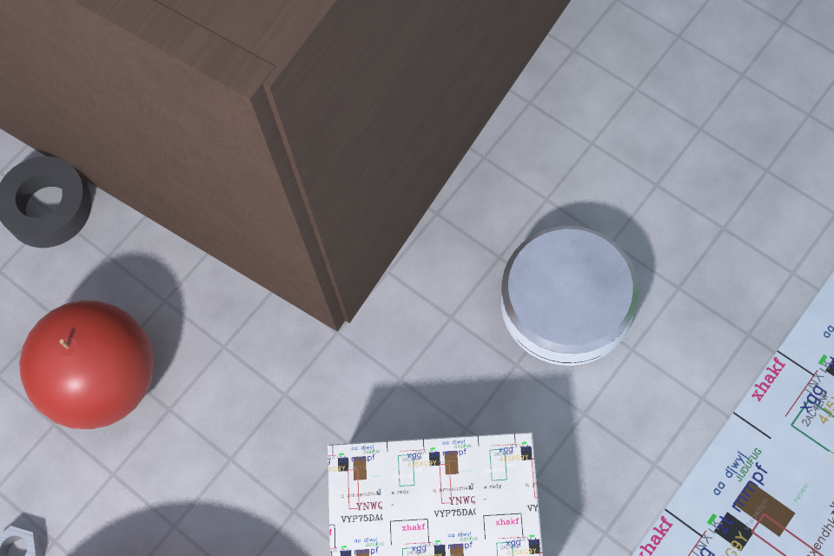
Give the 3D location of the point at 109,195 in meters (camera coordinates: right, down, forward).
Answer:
(-0.212, -0.057, 0.795)

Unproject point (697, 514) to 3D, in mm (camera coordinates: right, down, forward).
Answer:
(370, 313, 1525)

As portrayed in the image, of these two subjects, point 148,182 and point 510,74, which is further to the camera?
point 510,74

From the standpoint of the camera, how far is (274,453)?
72.4cm

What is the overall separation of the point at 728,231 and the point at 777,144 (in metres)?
0.074

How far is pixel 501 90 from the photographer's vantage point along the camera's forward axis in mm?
790

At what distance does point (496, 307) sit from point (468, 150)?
0.115 m

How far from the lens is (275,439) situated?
0.727 meters

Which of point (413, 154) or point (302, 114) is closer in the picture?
point (302, 114)

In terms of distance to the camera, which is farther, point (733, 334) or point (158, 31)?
point (733, 334)

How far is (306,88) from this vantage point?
0.503 meters

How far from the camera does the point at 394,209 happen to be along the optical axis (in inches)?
28.02

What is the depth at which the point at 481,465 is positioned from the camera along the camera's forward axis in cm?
65.2

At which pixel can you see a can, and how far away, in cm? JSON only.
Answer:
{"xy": [568, 295], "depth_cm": 71.4}

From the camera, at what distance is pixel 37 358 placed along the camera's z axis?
26.80 inches

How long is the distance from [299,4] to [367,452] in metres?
0.277

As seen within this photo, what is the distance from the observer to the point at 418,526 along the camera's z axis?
64.2 cm

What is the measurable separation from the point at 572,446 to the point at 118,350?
0.282 metres
